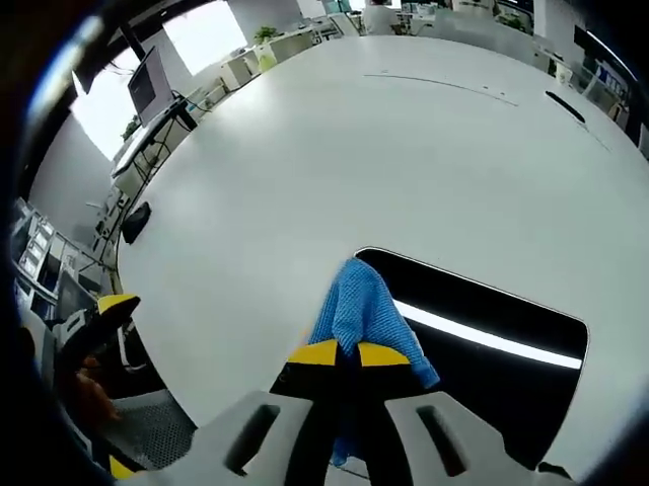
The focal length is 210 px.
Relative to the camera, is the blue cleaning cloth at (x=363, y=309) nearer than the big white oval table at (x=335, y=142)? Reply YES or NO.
YES

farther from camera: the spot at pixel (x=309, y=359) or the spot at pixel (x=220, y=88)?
the spot at pixel (x=220, y=88)

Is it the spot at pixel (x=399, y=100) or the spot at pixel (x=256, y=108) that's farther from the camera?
the spot at pixel (x=256, y=108)

